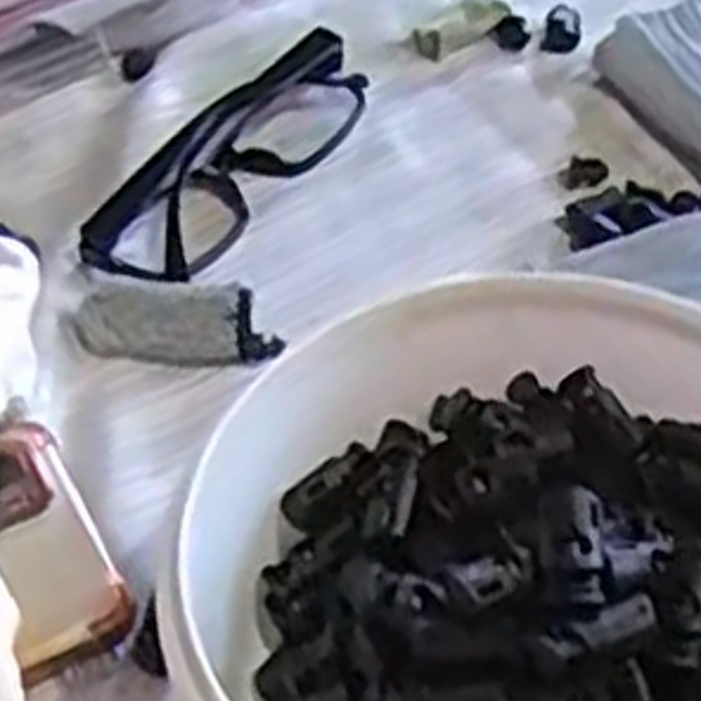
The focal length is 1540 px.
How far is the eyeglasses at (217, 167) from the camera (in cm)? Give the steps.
Edges: (92, 269), (339, 36)
True size ~ 12.0 cm
Size in pixels = sqrt((339 - 92)**2 + (269 - 36)**2) = 340 px
Depth = focal length * true size / size in pixels = 1540 * 12.0 / 340 = 54.4 cm
